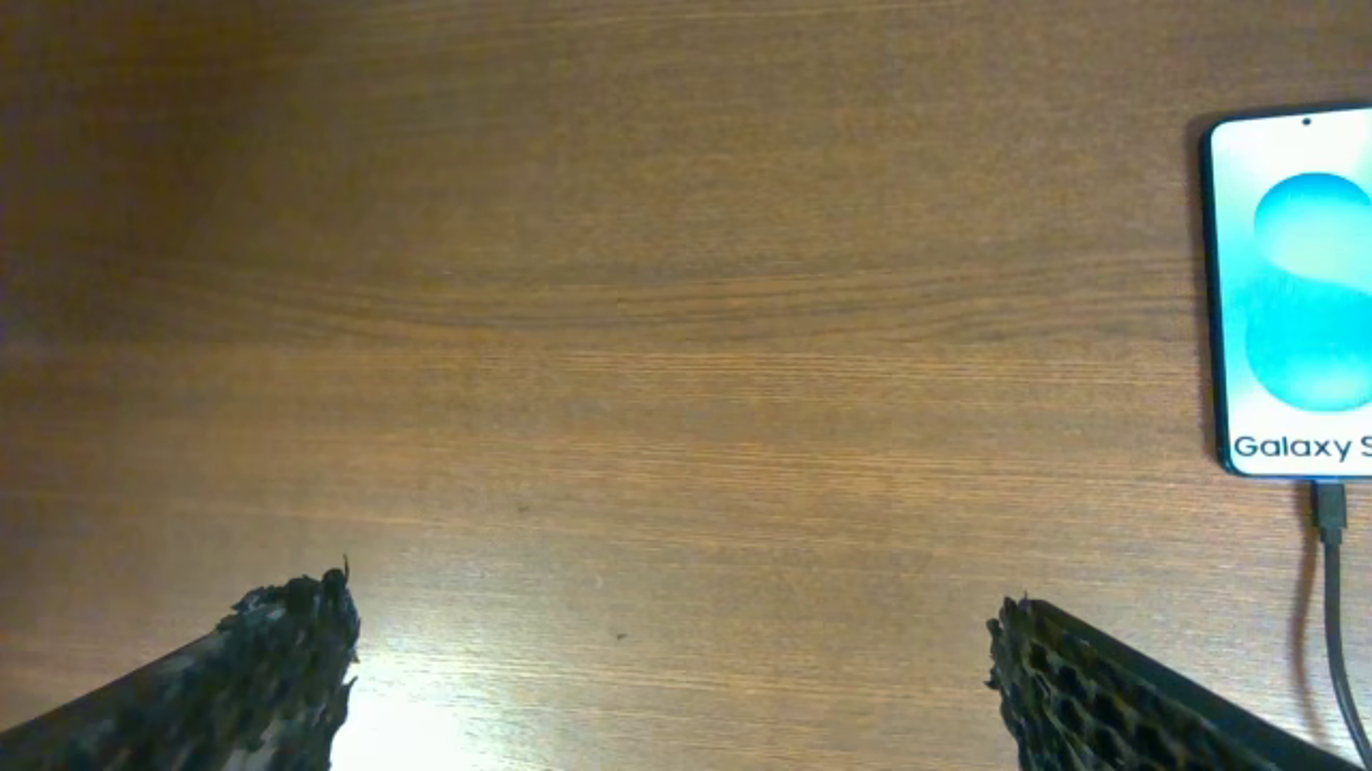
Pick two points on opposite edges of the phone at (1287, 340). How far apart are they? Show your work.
Physical span ~ 15.9 cm
Edges: (1287, 112), (1287, 476)
Span in the image = 476 - 112 = 364 px
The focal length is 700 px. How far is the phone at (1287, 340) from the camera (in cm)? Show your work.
Distance = focal length * physical span / span in the image = 700 * 15.9 / 364 = 30.6 cm
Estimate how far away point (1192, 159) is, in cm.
31.4
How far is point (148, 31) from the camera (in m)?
0.45
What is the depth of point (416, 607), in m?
0.38
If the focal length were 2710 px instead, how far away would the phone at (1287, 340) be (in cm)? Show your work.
Distance = focal length * physical span / span in the image = 2710 * 15.9 / 364 = 118.4 cm
